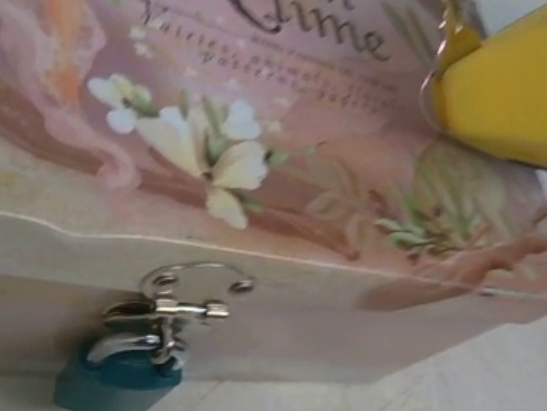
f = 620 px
- Find the depth of the padlock at (119, 377).
- 0.136 m
- Give me the depth of the pink pictured tin at (204, 85).
- 0.130 m
- From the camera, how far is the spot at pixel (527, 137)?
- 0.135 m
